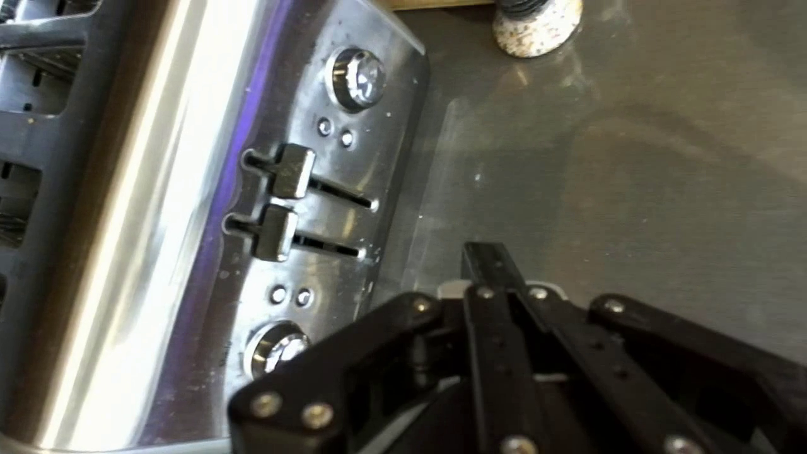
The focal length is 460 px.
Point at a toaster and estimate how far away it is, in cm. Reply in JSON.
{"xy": [207, 221], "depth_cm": 22.4}
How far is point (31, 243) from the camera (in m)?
0.209
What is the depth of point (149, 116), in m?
0.209
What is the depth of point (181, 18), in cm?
21.5
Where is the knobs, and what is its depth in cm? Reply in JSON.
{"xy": [359, 78], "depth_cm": 27.6}
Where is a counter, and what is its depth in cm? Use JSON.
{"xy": [630, 202], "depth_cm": 28.3}
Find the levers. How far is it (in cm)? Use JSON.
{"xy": [276, 232], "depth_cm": 23.9}
